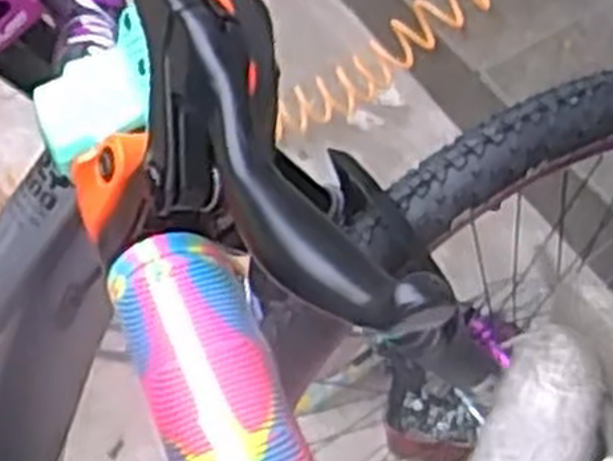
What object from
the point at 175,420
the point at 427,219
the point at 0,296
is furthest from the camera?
the point at 427,219

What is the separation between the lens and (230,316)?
26.0cm

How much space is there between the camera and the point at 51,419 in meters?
0.618

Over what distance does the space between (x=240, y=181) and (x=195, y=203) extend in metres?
0.038

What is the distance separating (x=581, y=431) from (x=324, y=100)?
4.300ft

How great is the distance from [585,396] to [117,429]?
3.710 ft

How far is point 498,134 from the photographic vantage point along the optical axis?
2.327 ft

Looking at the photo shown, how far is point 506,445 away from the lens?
25.3 centimetres

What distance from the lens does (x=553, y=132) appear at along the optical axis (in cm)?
71.9

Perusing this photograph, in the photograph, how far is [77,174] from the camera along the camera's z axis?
28.7 cm

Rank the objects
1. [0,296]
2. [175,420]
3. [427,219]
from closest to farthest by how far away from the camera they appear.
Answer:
[175,420]
[0,296]
[427,219]

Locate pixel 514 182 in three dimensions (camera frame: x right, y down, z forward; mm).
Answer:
(147, -34, 715)

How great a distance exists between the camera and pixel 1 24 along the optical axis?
0.439 meters

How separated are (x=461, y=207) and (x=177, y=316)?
0.464 metres

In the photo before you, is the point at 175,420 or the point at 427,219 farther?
the point at 427,219

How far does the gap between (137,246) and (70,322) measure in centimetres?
32.2

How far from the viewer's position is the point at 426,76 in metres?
1.489

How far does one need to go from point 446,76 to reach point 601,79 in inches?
29.04

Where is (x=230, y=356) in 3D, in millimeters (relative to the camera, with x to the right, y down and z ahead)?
(-18, 31, 252)

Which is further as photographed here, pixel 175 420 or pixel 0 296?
pixel 0 296

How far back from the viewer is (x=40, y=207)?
0.521m

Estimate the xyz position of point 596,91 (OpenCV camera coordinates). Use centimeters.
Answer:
(21.0, -10.2, 73.1)
